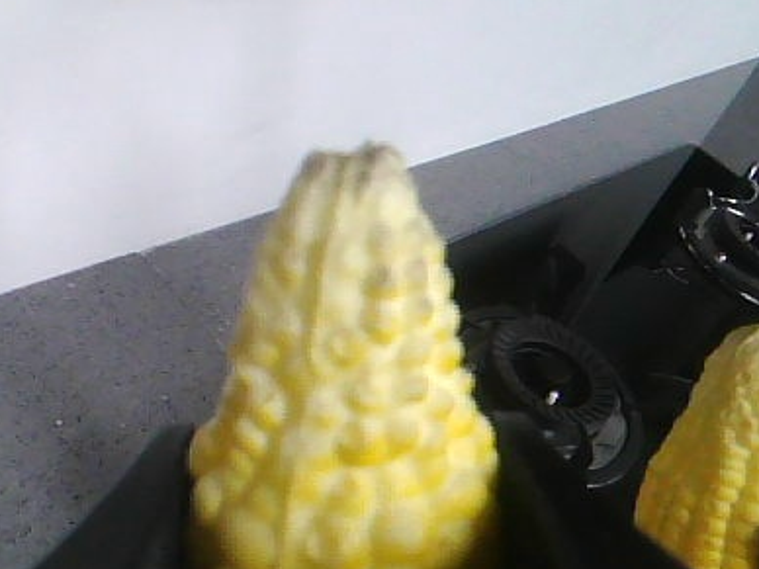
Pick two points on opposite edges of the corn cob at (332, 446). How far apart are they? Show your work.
Actual size ≈ 3.4 cm
Edges: (190, 446), (495, 446)
Apparent size = 495 − 190 = 305 px
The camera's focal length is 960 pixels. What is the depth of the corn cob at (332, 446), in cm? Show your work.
Distance from the camera = focal length × actual size ÷ apparent size = 960 × 3.4 ÷ 305 = 10.7 cm
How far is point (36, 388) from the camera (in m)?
0.595
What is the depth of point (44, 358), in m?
0.611
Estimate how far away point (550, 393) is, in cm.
72.1
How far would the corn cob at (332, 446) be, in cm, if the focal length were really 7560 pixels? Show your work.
Distance from the camera = focal length × actual size ÷ apparent size = 7560 × 3.4 ÷ 305 = 84.3 cm
